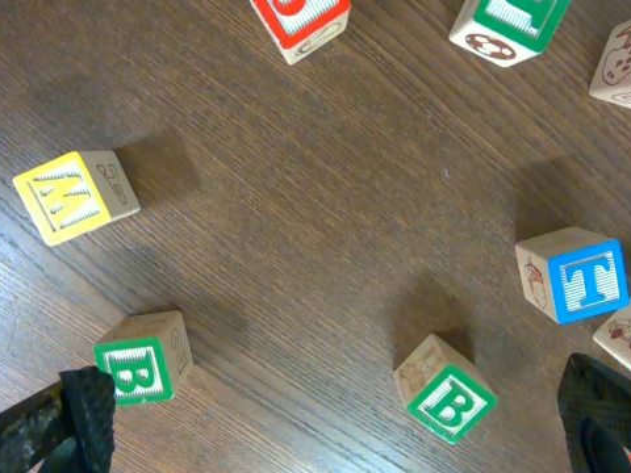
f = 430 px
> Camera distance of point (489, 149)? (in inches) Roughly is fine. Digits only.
8
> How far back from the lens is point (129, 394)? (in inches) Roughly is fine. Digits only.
7
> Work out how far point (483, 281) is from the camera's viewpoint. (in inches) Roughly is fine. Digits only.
8
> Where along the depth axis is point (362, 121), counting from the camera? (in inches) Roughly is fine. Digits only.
8
